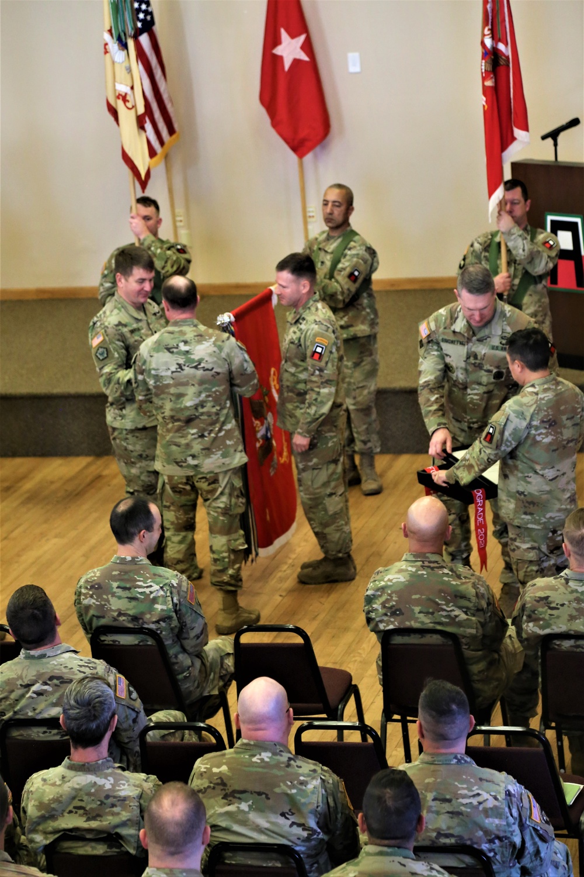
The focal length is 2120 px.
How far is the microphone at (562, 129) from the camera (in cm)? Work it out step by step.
Edges: (542, 140), (580, 119)
Actual span across the view ≈ 30.1 cm
Span in pixels = √((580 - 542)² + (140 - 119)²) = 43 px
Depth = focal length · actual span / span in pixels = 2120 · 30.1 / 43 = 1484.0 cm
